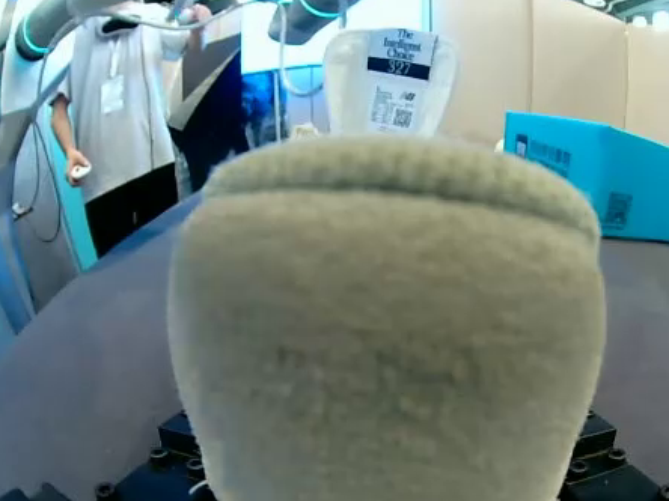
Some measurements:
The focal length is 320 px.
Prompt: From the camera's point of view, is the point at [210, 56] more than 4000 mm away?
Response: no

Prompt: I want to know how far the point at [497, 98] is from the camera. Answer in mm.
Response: About 1615 mm from the camera.

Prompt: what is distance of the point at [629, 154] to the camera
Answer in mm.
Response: Around 239 mm.

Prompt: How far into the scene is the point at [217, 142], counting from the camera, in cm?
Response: 186.6 cm, roughly.

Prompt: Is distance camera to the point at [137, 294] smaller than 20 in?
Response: yes

